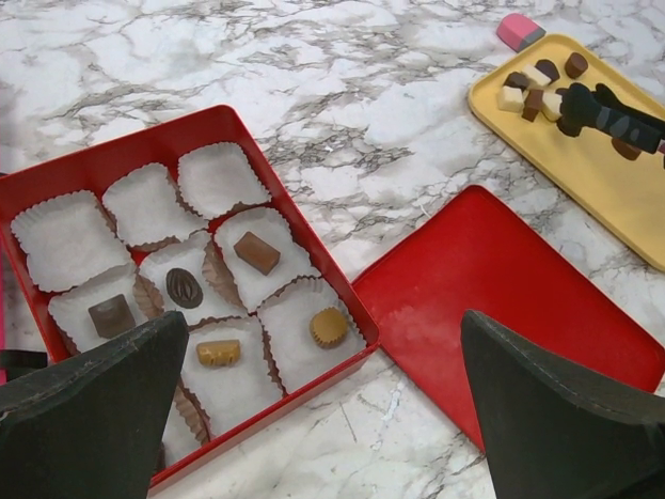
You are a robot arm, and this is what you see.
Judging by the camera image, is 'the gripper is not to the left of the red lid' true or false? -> false
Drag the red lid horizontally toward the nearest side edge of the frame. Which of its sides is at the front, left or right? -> right
